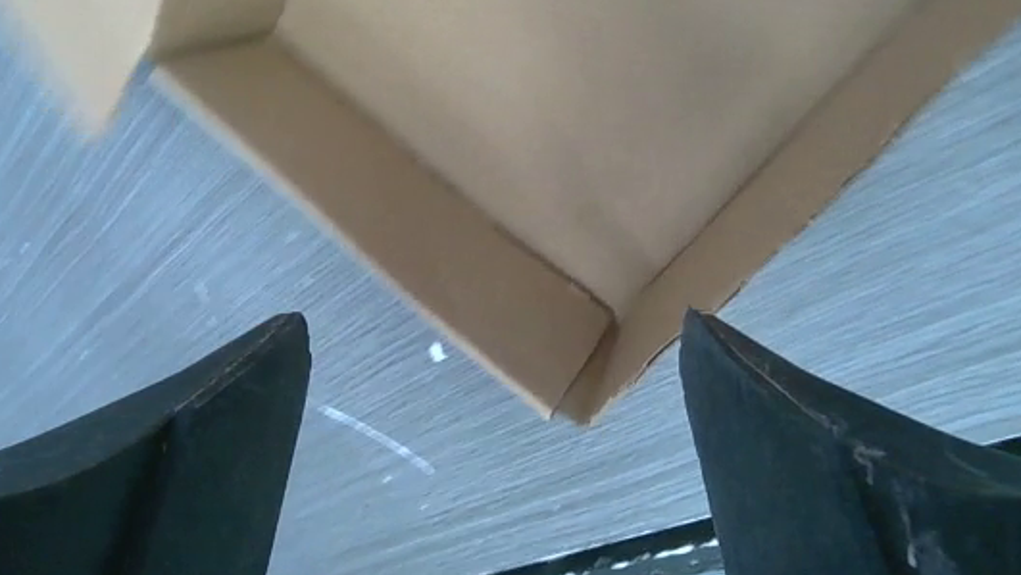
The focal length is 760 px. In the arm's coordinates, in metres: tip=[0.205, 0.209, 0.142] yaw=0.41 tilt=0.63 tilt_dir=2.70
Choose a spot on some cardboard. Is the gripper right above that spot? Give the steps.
Cardboard: pixel (568, 37)
Spot straight below the gripper: (660, 154)
Error right in the picture ≈ -0.034 m
Error up in the picture ≈ 0.037 m
Picture right, in the arm's axes = (cos(yaw), sin(yaw)) = (cos(0.41), sin(0.41)) = (0.917, 0.399)
Picture up, in the arm's axes = (-sin(yaw), cos(yaw)) = (-0.399, 0.917)
Move = error right · picture right + error up · picture up = -0.034 · (0.917, 0.399) + 0.037 · (-0.399, 0.917) = (-0.046, 0.020) m
New position = tip + move = (0.205, 0.209) + (-0.046, 0.020) = (0.159, 0.229) m
Distance to move = √((-0.046)² + 0.020²) = 0.050 m
Lined up (within 0.02 m)? 0.050 ≥ 0.02, so no
